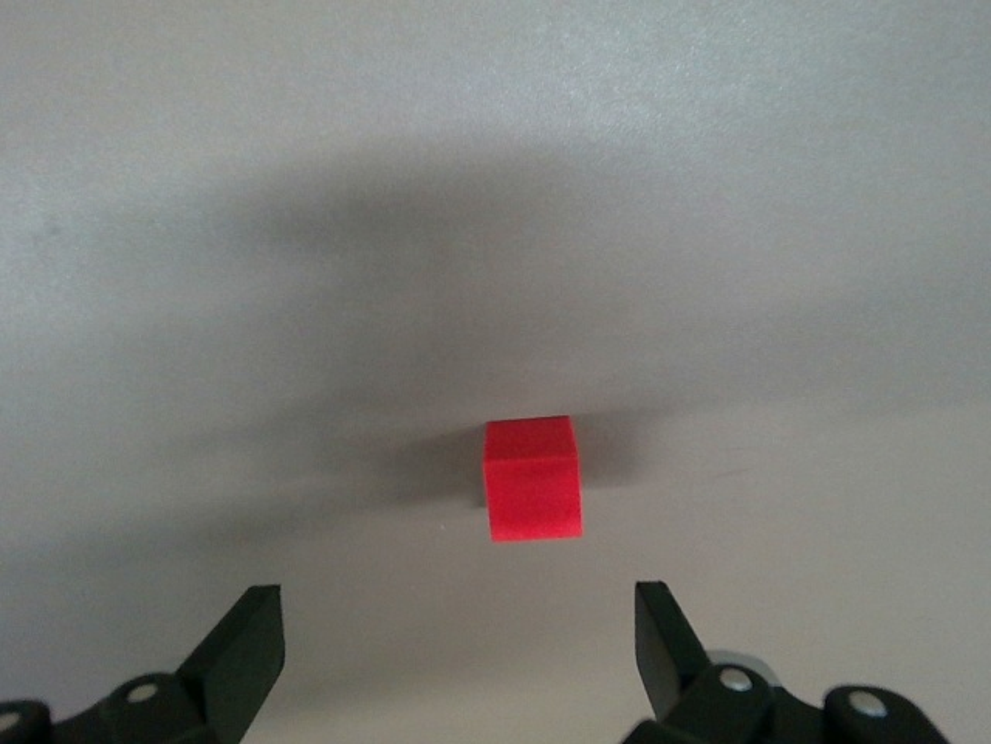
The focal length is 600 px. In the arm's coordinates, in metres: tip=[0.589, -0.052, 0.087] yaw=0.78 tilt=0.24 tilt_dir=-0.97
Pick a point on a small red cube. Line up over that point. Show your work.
Small red cube: at (534, 479)
Going straight down, the gripper lands at: (480, 439)
Gap right in the picture ~ 0.022 m
Gap up in the picture ~ -0.001 m
Picture right, in the arm's axes = (cos(yaw), sin(yaw)) = (cos(0.78), sin(0.78)) = (0.711, 0.703)
Picture up, in the arm's axes = (-sin(yaw), cos(yaw)) = (-0.703, 0.711)
Move = gap right * picture right + gap up * picture up = 0.022 * (0.711, 0.703) + (-0.001) * (-0.703, 0.711) = (0.016, 0.015) m
Target = tip + move = (0.589, -0.052) + (0.016, 0.015) = (0.605, -0.037) m
Distance to move = sqrt(0.016**2 + 0.015**2) = 0.022 m
Lined up already (within 0.02 m)? 0.022 >= 0.02, so no
